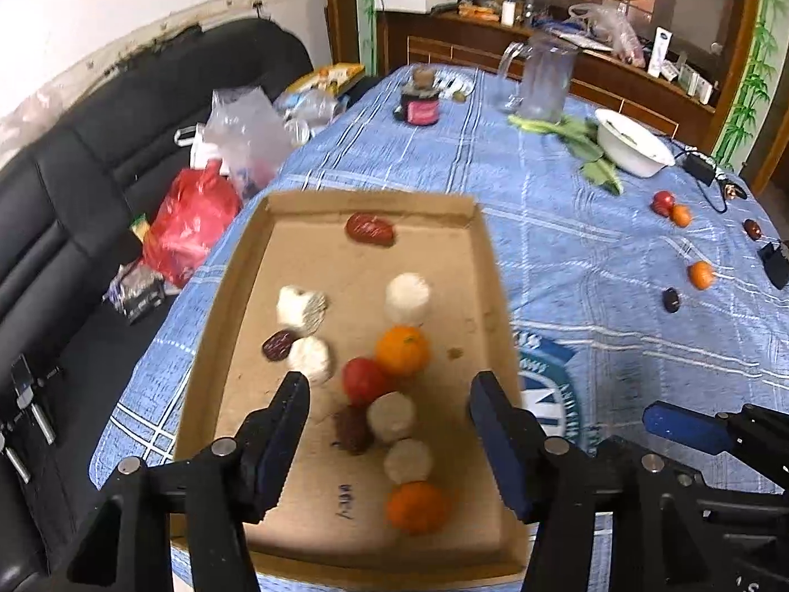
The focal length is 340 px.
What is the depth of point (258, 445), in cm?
8.1
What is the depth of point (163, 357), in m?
0.231
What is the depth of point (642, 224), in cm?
34.5
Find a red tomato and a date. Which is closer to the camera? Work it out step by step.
Red tomato: pixel (365, 381), depth ≈ 20.5 cm
Date: pixel (365, 228), depth ≈ 29.8 cm
Compare the depths: 20.5 < 29.8
Closer: red tomato
